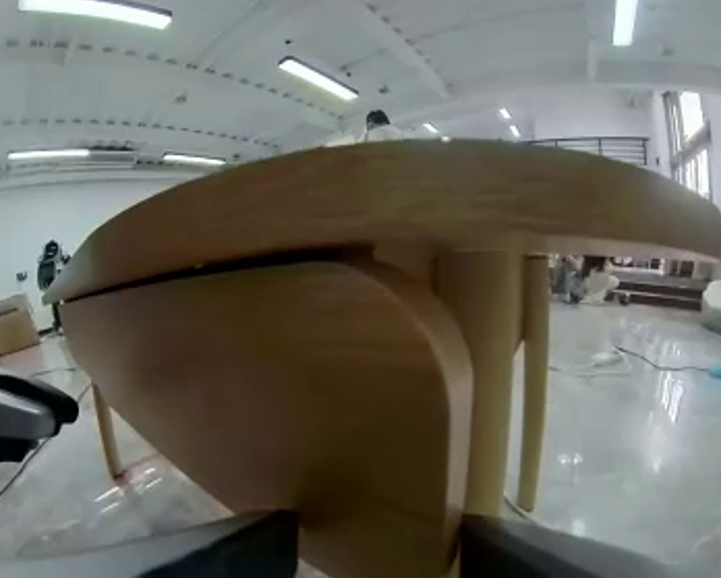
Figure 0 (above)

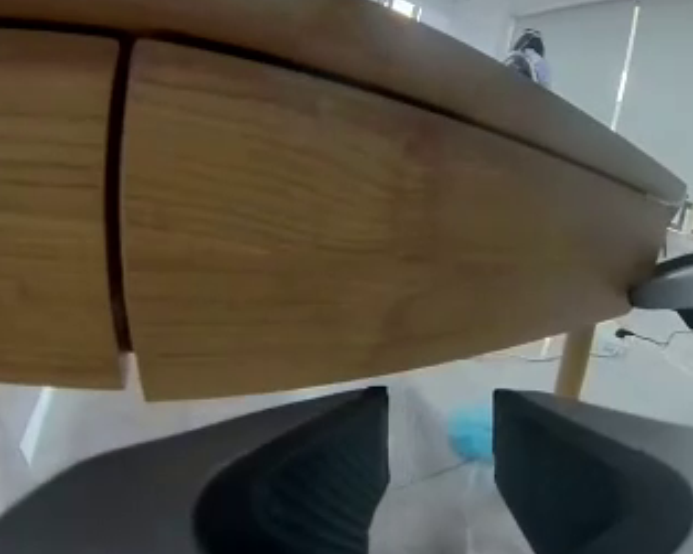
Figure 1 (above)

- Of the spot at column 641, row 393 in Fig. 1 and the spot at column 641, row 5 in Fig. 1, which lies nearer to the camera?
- the spot at column 641, row 393 in Fig. 1
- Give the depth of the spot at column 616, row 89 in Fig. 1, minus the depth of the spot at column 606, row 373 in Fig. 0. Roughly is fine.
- 42 inches
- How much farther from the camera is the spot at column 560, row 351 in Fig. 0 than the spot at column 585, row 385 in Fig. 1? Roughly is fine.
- 27 inches
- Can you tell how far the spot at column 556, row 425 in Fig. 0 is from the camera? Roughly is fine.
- 28 inches
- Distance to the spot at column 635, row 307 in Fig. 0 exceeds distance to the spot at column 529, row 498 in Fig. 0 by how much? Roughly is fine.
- 82 inches
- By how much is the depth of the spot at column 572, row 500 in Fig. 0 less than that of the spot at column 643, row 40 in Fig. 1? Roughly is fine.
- 52 inches
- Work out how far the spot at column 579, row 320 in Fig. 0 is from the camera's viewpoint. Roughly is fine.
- 80 inches
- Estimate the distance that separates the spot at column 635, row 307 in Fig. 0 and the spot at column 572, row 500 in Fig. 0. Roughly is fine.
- 123 inches
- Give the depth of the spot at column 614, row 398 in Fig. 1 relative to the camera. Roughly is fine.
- 24 inches
